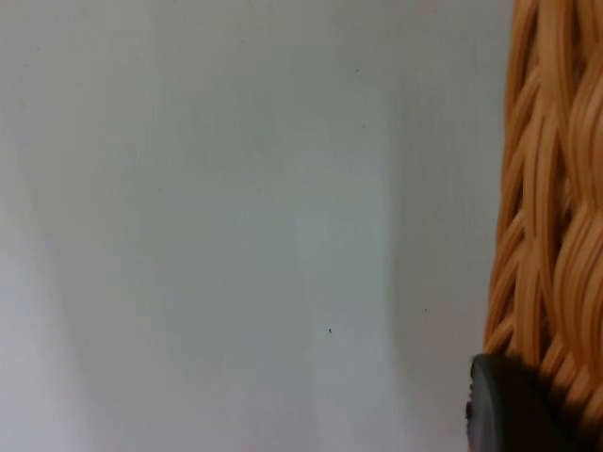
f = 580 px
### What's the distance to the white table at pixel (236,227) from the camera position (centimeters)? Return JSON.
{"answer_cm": 22}

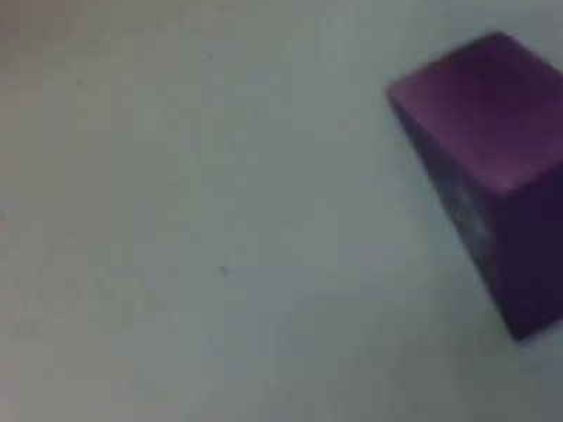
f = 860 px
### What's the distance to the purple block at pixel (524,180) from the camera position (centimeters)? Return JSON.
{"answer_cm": 15}

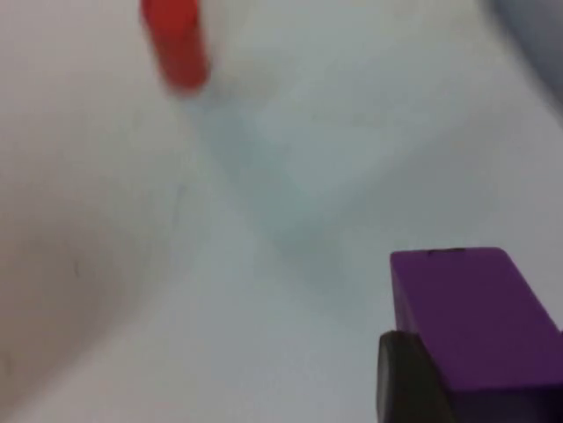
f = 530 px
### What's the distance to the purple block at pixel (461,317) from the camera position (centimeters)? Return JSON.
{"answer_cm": 11}

